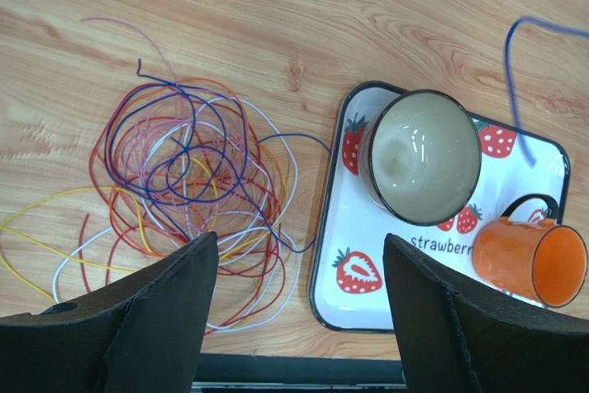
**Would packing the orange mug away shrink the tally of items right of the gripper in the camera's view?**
yes

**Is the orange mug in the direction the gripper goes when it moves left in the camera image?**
no

